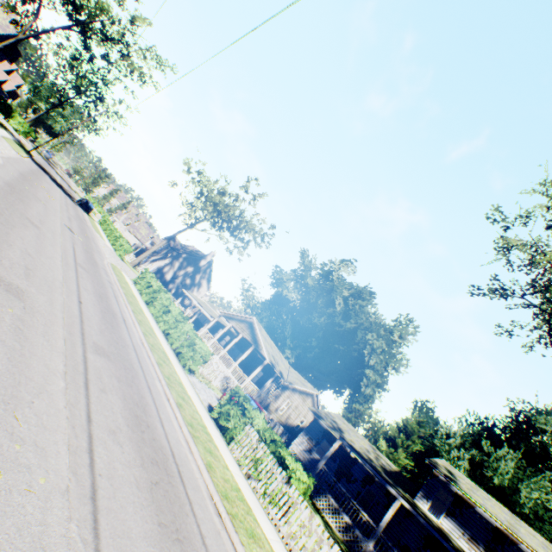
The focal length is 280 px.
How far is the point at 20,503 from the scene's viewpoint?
3078mm

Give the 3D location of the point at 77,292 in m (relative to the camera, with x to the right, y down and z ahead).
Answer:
(-7.36, 0.62, 10.22)

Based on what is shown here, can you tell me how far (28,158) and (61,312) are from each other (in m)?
37.6

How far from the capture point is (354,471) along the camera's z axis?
23.7m

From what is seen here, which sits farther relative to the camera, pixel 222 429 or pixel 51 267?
pixel 222 429

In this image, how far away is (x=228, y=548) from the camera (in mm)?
5930

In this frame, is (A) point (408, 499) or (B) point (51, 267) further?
(A) point (408, 499)

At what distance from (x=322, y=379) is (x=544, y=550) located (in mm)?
50180

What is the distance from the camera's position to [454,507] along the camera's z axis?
19875 mm

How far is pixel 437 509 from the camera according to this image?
20.3 metres

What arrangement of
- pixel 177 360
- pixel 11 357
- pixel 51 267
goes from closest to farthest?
pixel 11 357 → pixel 51 267 → pixel 177 360

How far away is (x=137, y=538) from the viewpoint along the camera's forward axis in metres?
4.07

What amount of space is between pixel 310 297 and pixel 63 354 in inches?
2289

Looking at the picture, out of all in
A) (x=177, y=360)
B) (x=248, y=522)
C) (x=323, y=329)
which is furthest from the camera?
(x=323, y=329)

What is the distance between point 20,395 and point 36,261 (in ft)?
21.8

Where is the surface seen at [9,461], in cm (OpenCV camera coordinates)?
(-321, 224, 333)

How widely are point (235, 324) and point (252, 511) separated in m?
23.4

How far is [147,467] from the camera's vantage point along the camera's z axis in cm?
564

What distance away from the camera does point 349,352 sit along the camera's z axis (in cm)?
5556

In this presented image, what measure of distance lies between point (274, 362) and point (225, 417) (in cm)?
1553

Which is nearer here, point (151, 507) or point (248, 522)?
point (151, 507)

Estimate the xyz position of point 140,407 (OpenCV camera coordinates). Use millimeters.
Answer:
(-3664, 3548, 7445)

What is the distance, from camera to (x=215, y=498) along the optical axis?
275 inches
